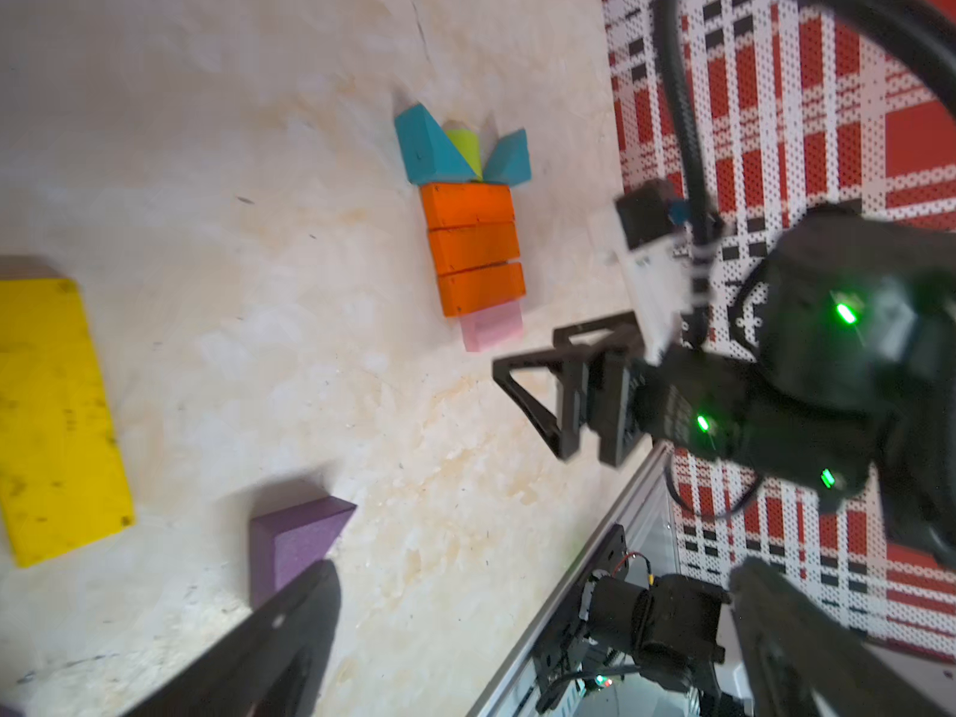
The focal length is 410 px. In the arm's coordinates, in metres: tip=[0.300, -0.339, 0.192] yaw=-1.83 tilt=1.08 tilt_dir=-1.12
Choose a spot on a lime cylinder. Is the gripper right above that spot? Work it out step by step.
Lime cylinder: at (468, 145)
Spot straight below the gripper: (241, 497)
Error right in the image ≈ 0.117 m
Error up in the image ≈ 0.223 m
Image right, in the arm's axes = (cos(yaw), sin(yaw)) = (cos(-1.83), sin(-1.83)) = (-0.256, -0.967)
Image up, in the arm's axes = (-sin(yaw), cos(yaw)) = (0.967, -0.256)
Move = error right · image right + error up · image up = 0.117 · (-0.256, -0.967) + 0.223 · (0.967, -0.256) = (0.186, -0.170) m
Goal = tip + move = (0.300, -0.339) + (0.186, -0.170) = (0.486, -0.509) m
Distance to move = √(0.186² + (-0.170)²) = 0.252 m
Lined up (within 0.02 m)? 0.252 ≥ 0.02, so no
